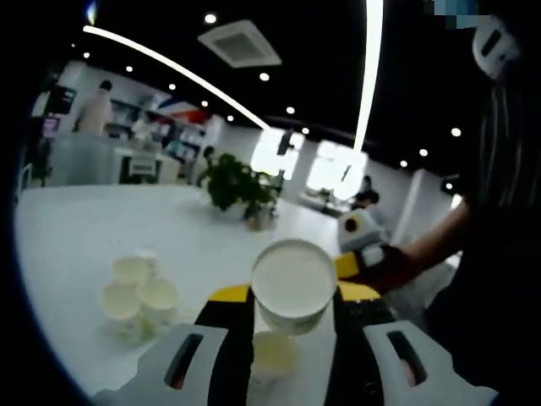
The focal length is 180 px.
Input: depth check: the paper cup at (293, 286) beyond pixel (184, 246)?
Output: No.
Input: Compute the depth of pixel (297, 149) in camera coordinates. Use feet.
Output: 18.6
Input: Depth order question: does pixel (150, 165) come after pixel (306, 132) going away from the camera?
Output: No.
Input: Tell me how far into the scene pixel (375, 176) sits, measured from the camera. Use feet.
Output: 16.4
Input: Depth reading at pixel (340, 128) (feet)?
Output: 14.7
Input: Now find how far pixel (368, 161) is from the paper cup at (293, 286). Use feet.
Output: 18.8
